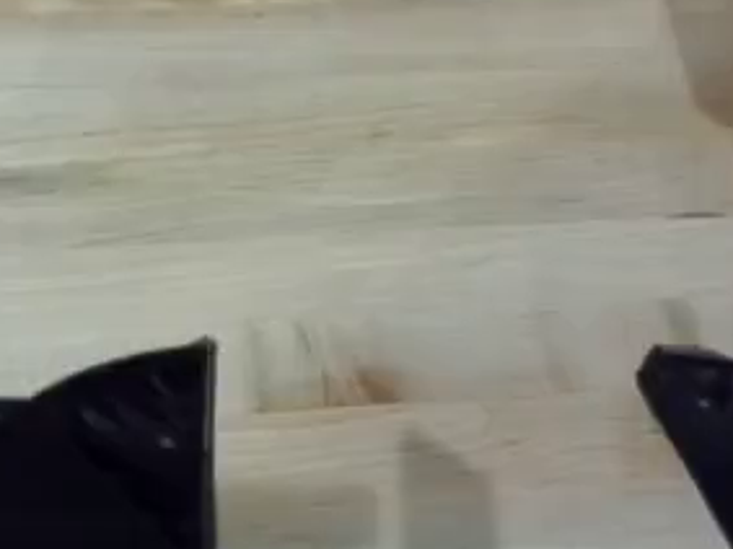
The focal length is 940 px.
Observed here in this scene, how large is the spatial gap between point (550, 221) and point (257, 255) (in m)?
0.16

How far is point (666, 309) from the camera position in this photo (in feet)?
1.72

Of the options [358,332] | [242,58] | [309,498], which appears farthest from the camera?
[242,58]

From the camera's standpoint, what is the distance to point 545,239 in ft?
1.72

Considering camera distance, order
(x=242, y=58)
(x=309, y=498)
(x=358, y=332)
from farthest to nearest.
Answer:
(x=242, y=58) > (x=358, y=332) > (x=309, y=498)

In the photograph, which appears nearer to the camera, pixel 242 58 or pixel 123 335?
pixel 123 335

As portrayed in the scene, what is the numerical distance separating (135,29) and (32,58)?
0.06 meters

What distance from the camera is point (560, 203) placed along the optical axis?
53.1 cm

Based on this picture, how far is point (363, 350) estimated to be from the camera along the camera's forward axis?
1.592ft

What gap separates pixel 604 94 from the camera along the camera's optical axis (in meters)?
0.56

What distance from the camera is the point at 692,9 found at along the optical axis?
58.4cm

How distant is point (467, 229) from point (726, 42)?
0.20 metres

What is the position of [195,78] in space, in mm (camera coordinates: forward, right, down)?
(511, -94, -107)

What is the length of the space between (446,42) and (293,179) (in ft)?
0.40

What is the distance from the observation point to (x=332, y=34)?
0.54m

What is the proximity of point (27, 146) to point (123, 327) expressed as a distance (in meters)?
0.11

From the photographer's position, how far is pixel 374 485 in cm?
46.6

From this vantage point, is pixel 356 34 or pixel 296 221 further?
pixel 356 34

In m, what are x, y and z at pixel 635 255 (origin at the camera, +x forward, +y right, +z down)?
(0.531, 0.141, -0.010)

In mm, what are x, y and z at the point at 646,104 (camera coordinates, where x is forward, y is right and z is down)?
(559, 153, -94)

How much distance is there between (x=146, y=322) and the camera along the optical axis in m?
0.47

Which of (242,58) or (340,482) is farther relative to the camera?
(242,58)

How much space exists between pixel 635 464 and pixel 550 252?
11.6 cm
